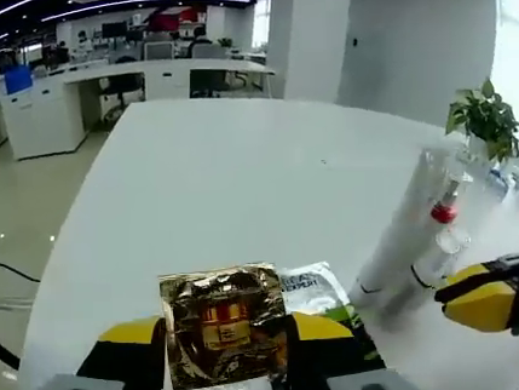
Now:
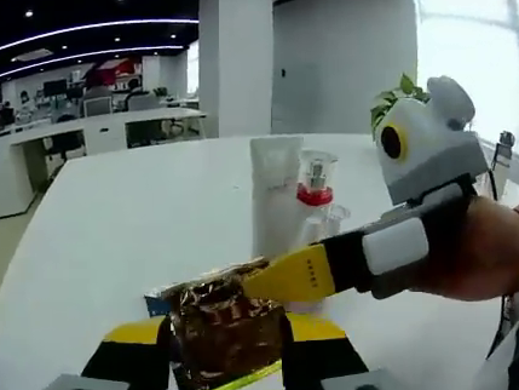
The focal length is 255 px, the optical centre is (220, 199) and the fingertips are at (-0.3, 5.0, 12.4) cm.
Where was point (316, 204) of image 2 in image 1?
[443, 221]
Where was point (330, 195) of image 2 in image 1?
[454, 213]
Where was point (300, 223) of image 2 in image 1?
[429, 240]
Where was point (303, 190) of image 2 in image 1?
[438, 207]
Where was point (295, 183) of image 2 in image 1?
[432, 203]
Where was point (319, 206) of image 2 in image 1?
[447, 224]
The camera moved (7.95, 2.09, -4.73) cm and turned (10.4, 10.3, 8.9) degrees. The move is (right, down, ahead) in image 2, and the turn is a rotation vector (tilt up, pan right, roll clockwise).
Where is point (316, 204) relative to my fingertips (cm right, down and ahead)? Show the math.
Same point in image 1: (443, 221)
Lens distortion: too large to triangulate
Depth by eye ≈ 24.8 cm
Right of the camera ≈ 9.8 cm
Down from the camera ≈ 0.4 cm
From the fingertips = (right, down, depth) − fingertips = (9.8, 0.4, 24.8) − (-0.3, 5.0, 12.4) = (10.1, -4.6, 12.4) cm
Between the fingers? no
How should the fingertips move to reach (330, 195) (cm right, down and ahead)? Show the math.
Same point in image 1: (454, 213)
Lens distortion: too large to triangulate
Depth by eye ≈ 25.1 cm
Right of the camera ≈ 11.6 cm
Down from the camera ≈ -0.4 cm
From the fingertips = (right, down, depth) − fingertips = (11.6, -0.4, 25.1) − (-0.3, 5.0, 12.4) = (11.9, -5.4, 12.7) cm
Between the fingers? no
